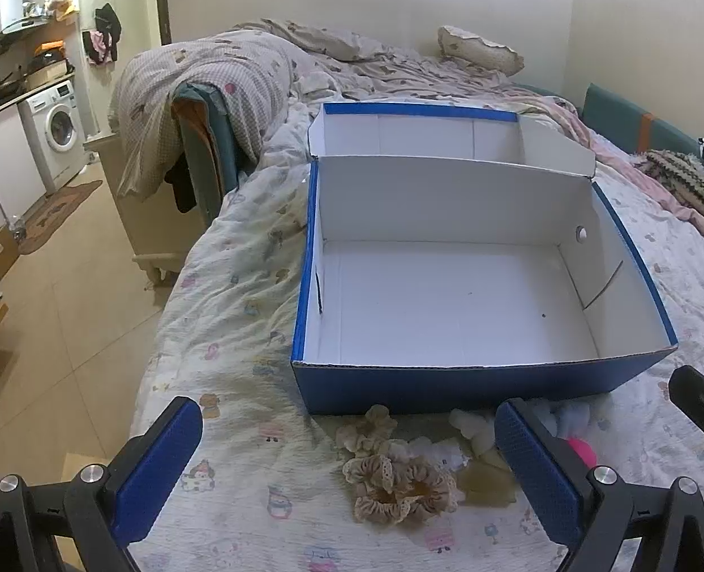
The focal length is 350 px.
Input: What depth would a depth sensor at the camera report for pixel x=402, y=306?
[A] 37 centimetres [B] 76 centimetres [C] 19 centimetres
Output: [A]
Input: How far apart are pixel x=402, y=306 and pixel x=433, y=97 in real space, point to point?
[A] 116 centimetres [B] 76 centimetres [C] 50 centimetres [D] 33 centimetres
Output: [A]
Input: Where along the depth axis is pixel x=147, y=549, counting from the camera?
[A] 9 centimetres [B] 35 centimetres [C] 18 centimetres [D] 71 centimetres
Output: [C]
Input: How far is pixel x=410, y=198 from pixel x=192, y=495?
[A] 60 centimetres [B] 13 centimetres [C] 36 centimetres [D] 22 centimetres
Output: [C]
